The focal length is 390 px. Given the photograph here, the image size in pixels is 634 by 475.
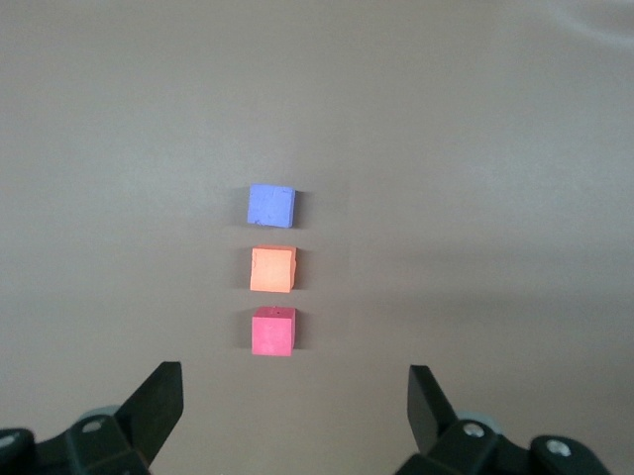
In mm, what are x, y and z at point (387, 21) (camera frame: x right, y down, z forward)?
(105, -342, 590)

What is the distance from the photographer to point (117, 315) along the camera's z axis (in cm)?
64.0

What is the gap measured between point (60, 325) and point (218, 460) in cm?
35.5

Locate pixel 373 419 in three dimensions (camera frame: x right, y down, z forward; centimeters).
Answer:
(9.1, 30.0, 64.6)

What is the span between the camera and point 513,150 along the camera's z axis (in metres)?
0.603

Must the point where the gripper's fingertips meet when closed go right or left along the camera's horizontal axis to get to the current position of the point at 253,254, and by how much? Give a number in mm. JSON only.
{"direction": "left", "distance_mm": 89}

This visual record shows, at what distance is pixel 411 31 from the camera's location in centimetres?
59.1

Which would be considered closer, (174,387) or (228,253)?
(174,387)

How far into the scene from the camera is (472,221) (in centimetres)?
61.4

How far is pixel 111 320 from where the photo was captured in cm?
64.1

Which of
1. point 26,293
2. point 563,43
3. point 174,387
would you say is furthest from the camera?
point 26,293

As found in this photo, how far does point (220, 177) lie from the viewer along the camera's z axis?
0.617 m

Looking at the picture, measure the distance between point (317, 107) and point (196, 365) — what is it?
18.49 inches

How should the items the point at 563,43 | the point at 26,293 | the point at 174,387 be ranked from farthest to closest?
the point at 26,293, the point at 563,43, the point at 174,387

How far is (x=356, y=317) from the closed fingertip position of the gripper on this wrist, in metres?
0.476

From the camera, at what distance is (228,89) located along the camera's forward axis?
60.5 cm

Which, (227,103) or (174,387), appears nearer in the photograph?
(174,387)

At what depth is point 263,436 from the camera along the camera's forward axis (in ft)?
2.143

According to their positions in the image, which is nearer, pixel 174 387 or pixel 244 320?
pixel 174 387

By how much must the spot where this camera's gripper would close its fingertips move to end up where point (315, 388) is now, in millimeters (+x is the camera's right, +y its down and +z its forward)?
(3, 184, 479)

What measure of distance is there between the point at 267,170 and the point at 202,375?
360mm

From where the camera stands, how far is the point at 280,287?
0.570 meters

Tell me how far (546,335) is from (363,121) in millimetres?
461

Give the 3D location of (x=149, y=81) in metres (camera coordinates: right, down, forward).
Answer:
(-0.272, -0.255, 0.606)

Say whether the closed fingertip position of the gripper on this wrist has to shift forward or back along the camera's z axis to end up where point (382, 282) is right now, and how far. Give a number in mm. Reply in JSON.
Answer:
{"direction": "forward", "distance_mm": 461}

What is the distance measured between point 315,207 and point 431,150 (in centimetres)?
20.4

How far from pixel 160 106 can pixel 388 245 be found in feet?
1.403
